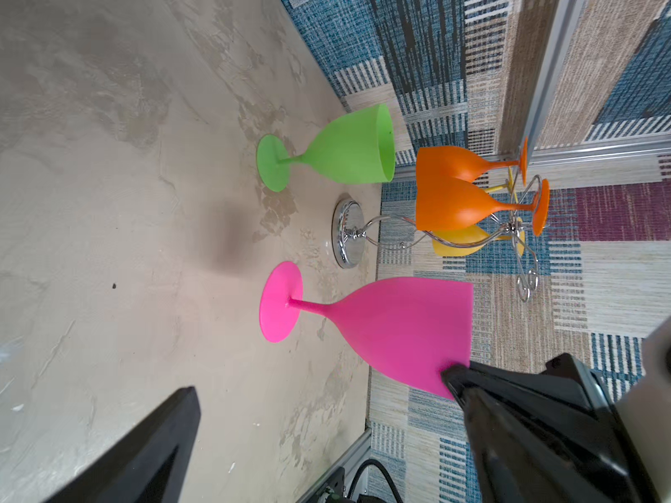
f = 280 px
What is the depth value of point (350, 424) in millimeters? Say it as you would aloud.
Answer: six hundred eighty-two millimetres
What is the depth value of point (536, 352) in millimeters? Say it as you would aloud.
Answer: six hundred ninety-six millimetres
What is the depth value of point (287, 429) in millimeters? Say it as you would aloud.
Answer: four hundred forty-eight millimetres
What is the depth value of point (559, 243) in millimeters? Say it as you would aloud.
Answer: seven hundred twenty-one millimetres
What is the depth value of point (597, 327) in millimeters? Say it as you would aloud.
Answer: six hundred fifty-four millimetres
